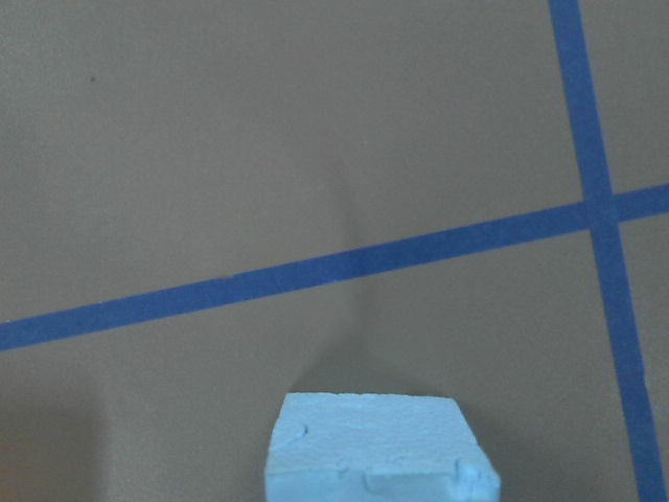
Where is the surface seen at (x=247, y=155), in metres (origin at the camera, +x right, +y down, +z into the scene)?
(-0.031, -0.034, 0.170)

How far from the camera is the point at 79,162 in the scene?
0.17m

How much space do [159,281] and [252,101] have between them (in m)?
0.07

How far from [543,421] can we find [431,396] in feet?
0.14

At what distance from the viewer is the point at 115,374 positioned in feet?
0.58

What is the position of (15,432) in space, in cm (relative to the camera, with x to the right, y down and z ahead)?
(-11.7, 6.6, 17.7)

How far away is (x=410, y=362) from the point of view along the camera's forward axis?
17.3 centimetres

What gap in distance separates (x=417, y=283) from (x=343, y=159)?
0.05 meters

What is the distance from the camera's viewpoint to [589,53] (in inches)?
6.55

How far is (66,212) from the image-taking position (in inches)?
6.79

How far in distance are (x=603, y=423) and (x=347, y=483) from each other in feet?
0.36

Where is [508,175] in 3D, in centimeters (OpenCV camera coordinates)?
(6.1, -2.7, 16.9)

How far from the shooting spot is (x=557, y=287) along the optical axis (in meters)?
0.17

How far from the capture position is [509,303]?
17.2cm

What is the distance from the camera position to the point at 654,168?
0.17 metres

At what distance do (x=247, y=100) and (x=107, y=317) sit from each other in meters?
0.09

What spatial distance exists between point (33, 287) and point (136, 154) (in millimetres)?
61

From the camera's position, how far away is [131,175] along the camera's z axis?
17.1 centimetres
